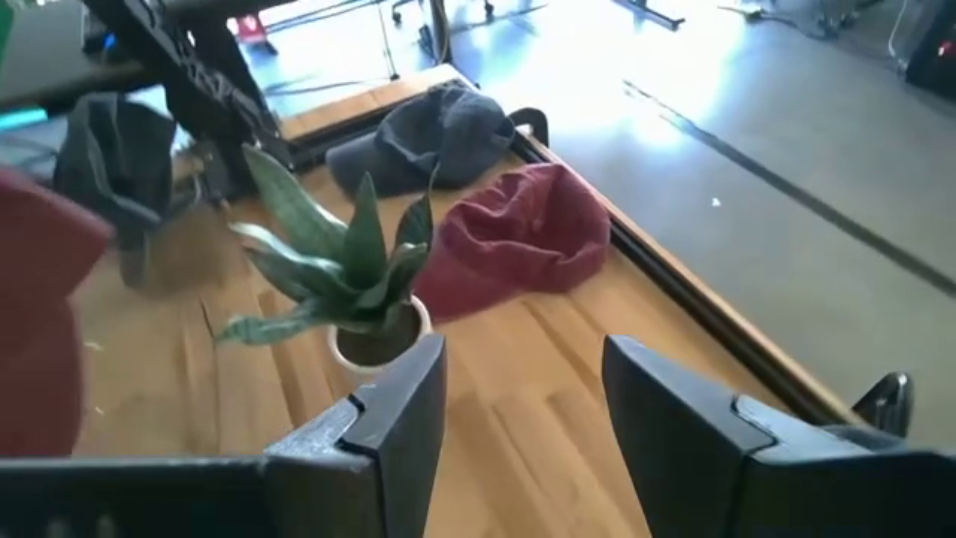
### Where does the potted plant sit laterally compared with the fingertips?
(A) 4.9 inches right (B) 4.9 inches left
(B)

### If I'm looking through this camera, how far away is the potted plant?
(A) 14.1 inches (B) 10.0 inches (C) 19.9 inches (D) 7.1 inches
(A)

